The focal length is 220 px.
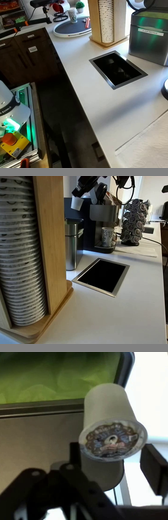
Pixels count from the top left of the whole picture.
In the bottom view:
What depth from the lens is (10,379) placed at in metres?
0.30

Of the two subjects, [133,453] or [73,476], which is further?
[133,453]

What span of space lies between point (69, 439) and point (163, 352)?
0.738 ft

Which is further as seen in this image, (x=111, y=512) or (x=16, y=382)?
(x=16, y=382)

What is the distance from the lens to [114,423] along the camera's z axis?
0.481 ft

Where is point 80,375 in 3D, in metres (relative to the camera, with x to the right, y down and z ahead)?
(-0.005, -0.082, 0.300)

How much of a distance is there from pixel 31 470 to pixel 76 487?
3.1cm

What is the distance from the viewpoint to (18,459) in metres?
0.28

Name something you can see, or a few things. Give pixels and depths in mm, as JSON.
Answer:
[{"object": "green liner", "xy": [44, 384], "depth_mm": 305}, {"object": "lid", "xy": [7, 456], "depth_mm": 280}, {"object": "small white container", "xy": [112, 423], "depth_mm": 146}]

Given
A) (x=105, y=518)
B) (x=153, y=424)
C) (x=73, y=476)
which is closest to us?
(x=105, y=518)

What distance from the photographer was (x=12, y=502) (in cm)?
9.4

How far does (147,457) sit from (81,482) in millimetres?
71

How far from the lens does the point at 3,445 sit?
0.28 meters

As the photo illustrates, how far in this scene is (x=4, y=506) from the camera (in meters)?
0.09

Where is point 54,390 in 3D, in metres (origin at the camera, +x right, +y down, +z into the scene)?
(-0.041, -0.063, 0.305)

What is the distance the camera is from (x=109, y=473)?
0.28 m

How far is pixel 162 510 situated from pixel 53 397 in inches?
9.32

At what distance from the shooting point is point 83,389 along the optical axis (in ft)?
0.99
